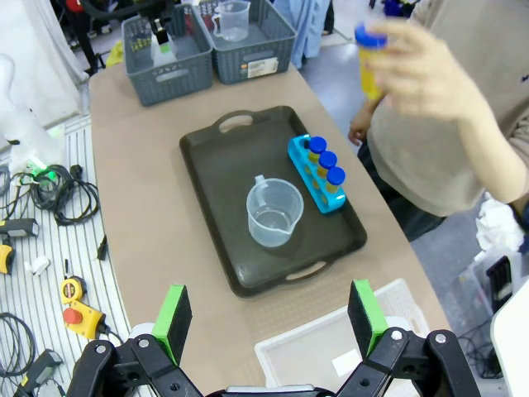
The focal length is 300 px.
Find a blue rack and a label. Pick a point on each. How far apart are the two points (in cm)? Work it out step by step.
Blue rack: pixel (327, 202), depth ~ 57.8 cm
Label: pixel (265, 66), depth ~ 75.8 cm
Gap in the image plane ~ 38.8 cm
Depth gap = 75.8 - 57.8 = 18.0 cm
Distance = sqrt(gap in the image plane**2 + depth gap**2) = sqrt(38.8**2 + 18.0**2) = 42.8 cm
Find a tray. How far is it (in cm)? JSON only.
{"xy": [225, 161], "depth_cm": 66.4}
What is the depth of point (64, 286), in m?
0.614
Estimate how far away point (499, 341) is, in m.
0.504
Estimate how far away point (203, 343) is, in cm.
50.4
